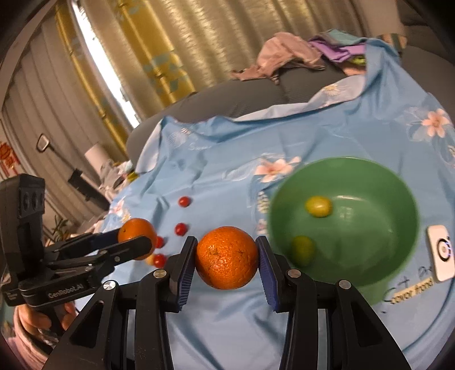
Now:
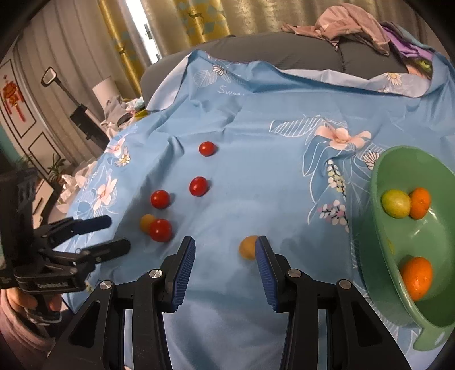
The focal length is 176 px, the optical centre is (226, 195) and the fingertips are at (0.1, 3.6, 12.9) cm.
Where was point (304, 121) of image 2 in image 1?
[248, 164]
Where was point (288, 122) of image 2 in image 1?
[236, 169]
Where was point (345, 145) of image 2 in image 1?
[275, 175]
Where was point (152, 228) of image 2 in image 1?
[154, 260]
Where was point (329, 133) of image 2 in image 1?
[264, 170]
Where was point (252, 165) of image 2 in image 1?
[214, 208]
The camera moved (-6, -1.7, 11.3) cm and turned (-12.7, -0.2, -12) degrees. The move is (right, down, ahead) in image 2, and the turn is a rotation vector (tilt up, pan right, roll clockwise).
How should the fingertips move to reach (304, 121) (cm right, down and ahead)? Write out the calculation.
In image 1: (248, 164)
Lens distortion: too large to triangulate
Depth by eye ≈ 25.5 cm
Right of the camera ≈ 13.0 cm
Down from the camera ≈ -12.5 cm
Offset = (right, down, depth) − fingertips = (13.0, -12.5, 25.5) − (0.1, 3.6, 12.9) = (12.9, -16.1, 12.6) cm
Would closing now pinch that exact spot? no
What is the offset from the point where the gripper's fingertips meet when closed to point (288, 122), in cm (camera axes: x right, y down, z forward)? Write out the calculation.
In image 1: (236, 169)
Lens distortion: too large to triangulate
Depth by eye ≈ 26.3 cm
Right of the camera ≈ 10.4 cm
Down from the camera ≈ -12.2 cm
Offset = (right, down, depth) − fingertips = (10.4, -12.2, 26.3) − (0.1, 3.6, 12.9) = (10.3, -15.8, 13.4) cm
Would closing now pinch that exact spot? no
